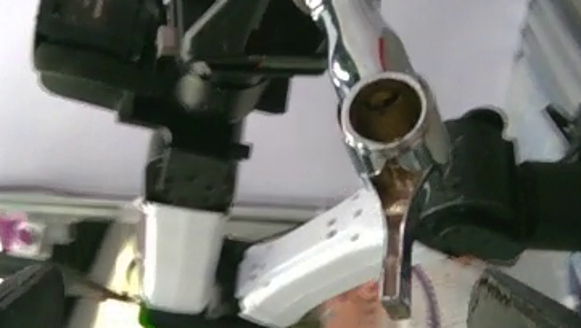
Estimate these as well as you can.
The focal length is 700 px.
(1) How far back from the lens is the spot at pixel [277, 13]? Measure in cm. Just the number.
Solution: 26.0
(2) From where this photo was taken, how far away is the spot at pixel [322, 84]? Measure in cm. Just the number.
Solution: 77.3
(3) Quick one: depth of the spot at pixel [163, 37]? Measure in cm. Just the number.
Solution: 34.1
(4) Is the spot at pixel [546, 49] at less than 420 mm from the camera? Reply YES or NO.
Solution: NO.
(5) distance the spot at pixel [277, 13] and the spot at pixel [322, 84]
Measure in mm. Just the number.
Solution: 516
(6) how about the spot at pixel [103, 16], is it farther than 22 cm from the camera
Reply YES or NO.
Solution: YES.
